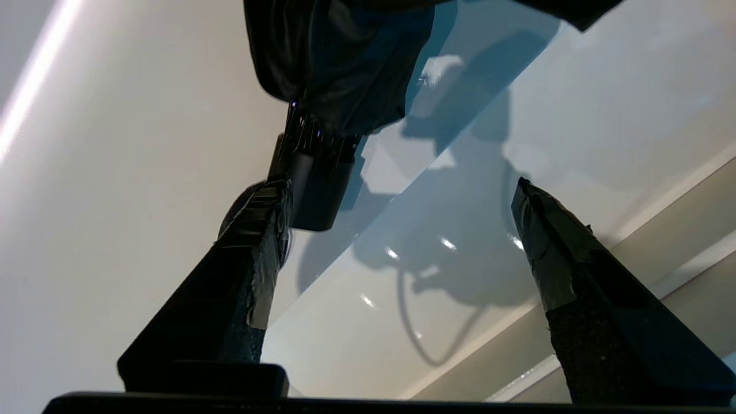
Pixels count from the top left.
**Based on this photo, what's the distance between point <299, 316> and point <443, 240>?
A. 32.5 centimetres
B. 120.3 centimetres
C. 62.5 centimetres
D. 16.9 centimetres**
D

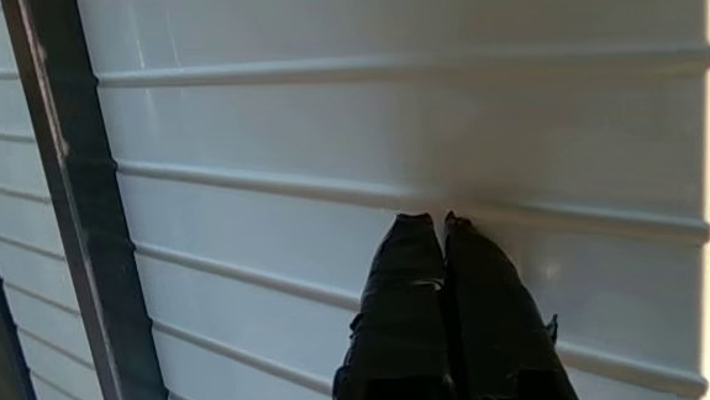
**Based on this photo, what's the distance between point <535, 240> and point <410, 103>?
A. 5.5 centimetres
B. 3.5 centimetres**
B

